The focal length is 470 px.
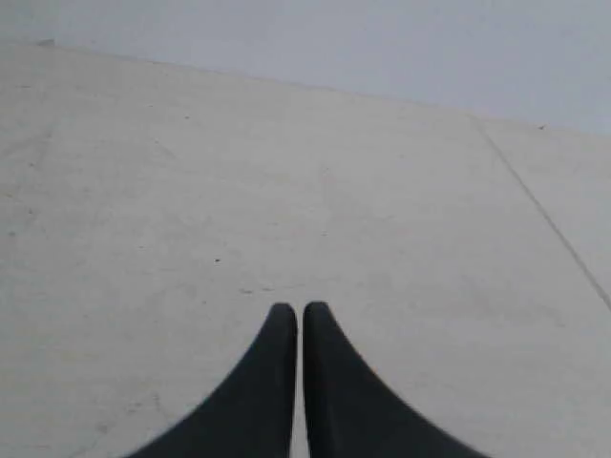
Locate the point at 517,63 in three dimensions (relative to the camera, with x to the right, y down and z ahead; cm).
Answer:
(30.2, -20.6, 67.1)

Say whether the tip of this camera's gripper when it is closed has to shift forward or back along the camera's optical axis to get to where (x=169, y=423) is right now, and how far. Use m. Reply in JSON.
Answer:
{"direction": "forward", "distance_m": 0.138}

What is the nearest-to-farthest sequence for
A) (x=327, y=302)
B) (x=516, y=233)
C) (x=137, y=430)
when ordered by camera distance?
(x=137, y=430) → (x=327, y=302) → (x=516, y=233)

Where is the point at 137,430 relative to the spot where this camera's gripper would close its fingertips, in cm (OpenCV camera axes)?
(-8.8, 8.6, 13.2)

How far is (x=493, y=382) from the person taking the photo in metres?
0.33

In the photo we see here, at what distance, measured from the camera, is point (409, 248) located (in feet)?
1.39

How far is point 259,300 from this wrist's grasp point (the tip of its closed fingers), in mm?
224

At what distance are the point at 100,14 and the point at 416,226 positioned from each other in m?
0.47

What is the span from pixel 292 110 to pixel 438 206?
0.744 ft

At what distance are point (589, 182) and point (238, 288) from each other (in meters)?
0.51

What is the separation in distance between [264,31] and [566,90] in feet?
1.49

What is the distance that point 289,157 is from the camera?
505mm

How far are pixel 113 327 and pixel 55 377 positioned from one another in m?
0.04

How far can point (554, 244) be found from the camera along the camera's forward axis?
18.87 inches

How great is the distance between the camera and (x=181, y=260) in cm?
35.4

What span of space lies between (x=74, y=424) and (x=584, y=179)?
2.054 feet

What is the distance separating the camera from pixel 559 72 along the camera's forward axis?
687mm

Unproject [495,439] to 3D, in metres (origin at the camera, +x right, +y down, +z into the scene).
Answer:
(0.118, 0.142, 0.293)

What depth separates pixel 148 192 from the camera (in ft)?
1.34

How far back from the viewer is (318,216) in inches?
17.08

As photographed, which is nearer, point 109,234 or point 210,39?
point 109,234

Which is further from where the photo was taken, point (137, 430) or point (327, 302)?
point (327, 302)

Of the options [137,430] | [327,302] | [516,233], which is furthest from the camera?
[516,233]

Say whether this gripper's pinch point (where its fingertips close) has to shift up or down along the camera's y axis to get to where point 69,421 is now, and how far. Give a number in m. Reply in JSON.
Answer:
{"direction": "down", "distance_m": 0.079}

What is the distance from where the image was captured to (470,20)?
0.63 metres

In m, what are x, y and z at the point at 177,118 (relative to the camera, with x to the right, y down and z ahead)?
(-0.140, -0.100, 0.521)
